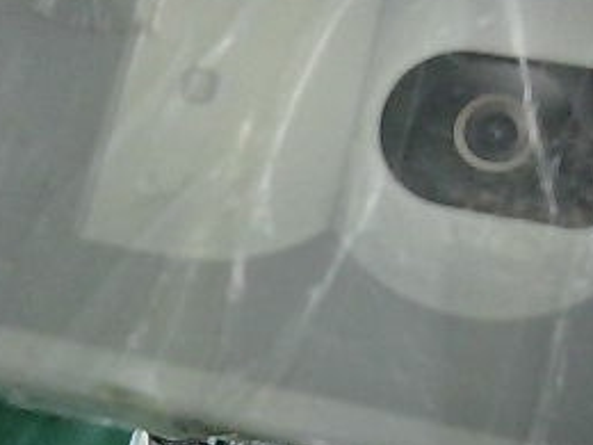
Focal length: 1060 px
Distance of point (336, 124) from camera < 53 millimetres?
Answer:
no
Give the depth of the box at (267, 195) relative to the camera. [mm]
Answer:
Roughly 130 millimetres.
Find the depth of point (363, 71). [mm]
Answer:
130 millimetres, roughly.
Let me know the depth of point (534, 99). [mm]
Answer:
Its depth is about 125 millimetres.
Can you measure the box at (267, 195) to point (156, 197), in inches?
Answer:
Close to 0.5 inches.
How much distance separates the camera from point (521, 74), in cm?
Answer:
Depth: 12.5 centimetres.
